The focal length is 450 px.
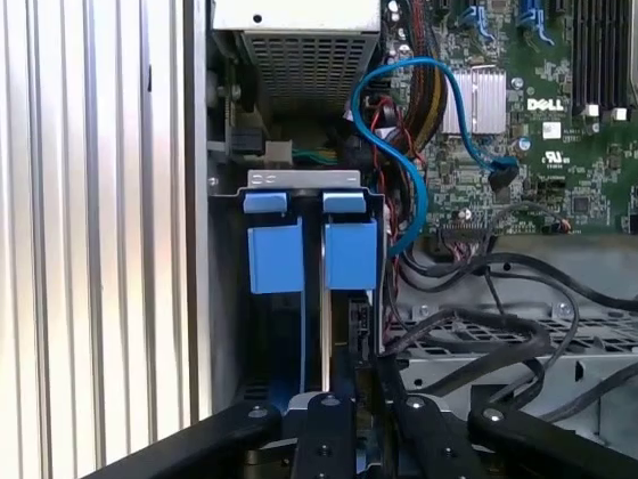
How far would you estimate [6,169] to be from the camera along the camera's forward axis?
31.2cm

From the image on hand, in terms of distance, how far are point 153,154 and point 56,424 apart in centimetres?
20.4

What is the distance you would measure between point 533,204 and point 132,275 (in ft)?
0.938

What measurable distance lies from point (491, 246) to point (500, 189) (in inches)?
1.65

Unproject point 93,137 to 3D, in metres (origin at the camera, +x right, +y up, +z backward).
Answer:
(-0.158, 0.072, -0.316)

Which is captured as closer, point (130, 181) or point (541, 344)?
point (541, 344)

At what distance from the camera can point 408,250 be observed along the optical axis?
0.319 metres

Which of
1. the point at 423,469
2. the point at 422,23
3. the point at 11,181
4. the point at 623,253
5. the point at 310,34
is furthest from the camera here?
the point at 623,253

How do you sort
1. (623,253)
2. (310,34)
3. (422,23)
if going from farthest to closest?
(623,253) → (422,23) → (310,34)

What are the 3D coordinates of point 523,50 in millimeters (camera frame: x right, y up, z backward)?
(143, 132, -310)

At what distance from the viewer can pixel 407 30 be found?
0.806ft

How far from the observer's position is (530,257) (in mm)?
329

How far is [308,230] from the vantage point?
7.40 inches

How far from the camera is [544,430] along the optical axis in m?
0.093

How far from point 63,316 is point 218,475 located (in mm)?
277

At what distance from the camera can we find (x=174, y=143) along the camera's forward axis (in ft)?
1.050

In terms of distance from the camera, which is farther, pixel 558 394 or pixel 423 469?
pixel 558 394

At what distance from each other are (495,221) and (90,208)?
0.929 ft

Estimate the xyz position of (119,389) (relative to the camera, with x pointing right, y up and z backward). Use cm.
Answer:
(-14.2, -10.7, -32.2)

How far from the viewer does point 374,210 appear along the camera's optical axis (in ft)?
0.599

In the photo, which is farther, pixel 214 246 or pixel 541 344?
pixel 541 344

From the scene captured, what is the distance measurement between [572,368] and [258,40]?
0.757ft

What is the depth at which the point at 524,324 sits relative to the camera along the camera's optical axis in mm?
304
